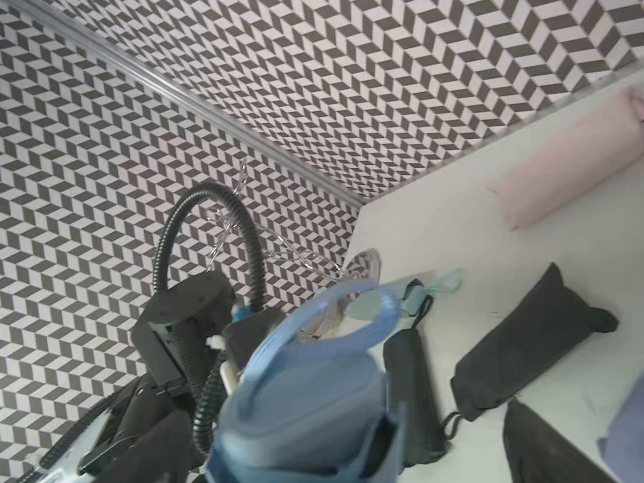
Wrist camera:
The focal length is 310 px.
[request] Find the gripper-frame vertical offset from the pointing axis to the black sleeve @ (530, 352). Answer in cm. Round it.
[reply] Down: 15 cm
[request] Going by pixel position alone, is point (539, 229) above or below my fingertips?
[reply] Above
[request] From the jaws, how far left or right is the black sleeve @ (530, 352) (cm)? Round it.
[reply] Right: 21 cm
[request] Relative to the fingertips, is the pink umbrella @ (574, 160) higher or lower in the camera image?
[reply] Higher
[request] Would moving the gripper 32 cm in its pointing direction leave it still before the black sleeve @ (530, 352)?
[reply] No
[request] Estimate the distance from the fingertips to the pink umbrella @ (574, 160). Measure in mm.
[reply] 428 mm
